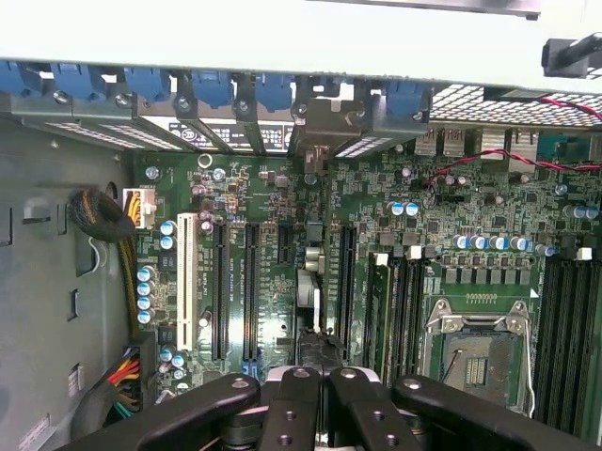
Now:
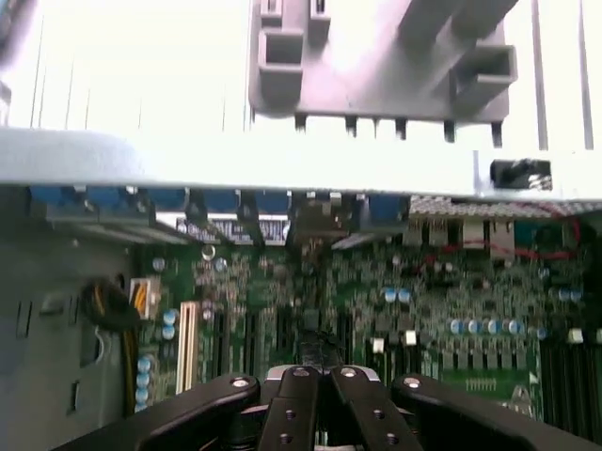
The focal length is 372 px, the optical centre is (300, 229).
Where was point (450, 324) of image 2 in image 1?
[456, 240]
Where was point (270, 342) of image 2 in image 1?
[271, 254]
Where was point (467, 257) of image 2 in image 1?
[482, 171]
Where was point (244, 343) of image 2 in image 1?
[244, 255]
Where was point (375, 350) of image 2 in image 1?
[379, 264]
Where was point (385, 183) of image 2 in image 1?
[411, 66]
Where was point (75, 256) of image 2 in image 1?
[57, 161]
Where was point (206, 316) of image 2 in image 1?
[205, 227]
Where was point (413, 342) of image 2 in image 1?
[417, 257]
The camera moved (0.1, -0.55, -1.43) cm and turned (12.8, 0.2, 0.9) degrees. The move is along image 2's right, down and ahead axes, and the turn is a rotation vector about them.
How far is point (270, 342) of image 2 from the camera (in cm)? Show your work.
Match in image 1: (271, 254)
Lens distortion: small
With the camera's turn undone = (271, 254) rotated by (-12.8, -0.2, -0.9) degrees = (270, 341)
Shift in y = 341 − 342 = -1 px, too small to triangulate
Depth by eye ≈ 24.6 cm
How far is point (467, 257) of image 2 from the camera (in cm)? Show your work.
Match in image 1: (482, 171)
Lens distortion: small
With the camera's turn undone = (482, 171) rotated by (-12.8, -0.2, -0.9) degrees = (478, 252)
Shift in x = 478 − 467 = 11 px
Pixels from centre = 478 − 300 = 178 px
Depth = (focal length × move right − pixels from centre × move ahead) / shift = (372 × 0.1 − 178 × (-1.43)) / 11 = (37.2 − (-254.54)) / 11 = 291.74 / 11 = 26.5 cm
